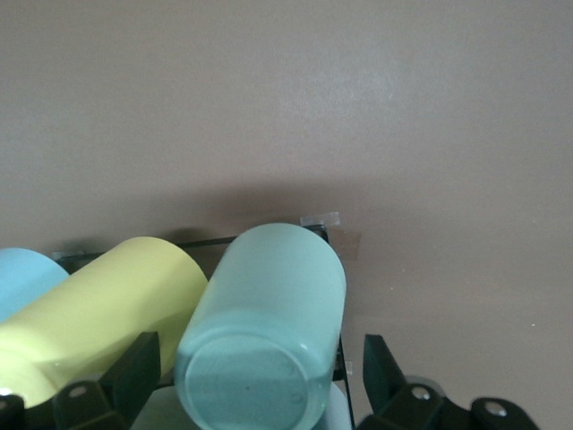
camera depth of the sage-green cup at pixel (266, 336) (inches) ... 4.8
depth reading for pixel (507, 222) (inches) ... 10.4
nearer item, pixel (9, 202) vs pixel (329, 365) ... pixel (329, 365)
